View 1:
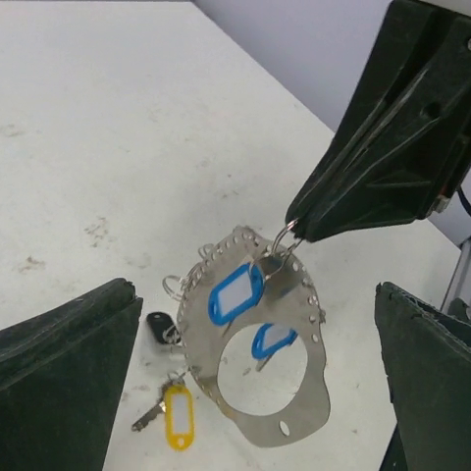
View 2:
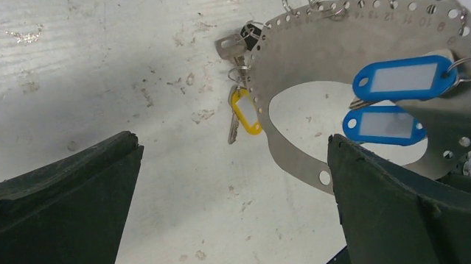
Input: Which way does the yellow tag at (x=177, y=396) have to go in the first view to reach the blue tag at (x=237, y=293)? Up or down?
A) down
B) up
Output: B)
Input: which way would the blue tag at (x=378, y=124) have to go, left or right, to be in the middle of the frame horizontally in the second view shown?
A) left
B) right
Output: A)
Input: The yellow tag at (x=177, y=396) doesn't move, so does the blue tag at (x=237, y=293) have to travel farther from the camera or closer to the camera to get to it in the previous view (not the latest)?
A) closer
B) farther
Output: B)
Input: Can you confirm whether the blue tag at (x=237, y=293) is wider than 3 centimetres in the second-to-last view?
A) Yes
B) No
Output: B)
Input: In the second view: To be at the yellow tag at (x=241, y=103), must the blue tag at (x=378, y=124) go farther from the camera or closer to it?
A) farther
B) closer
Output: A)
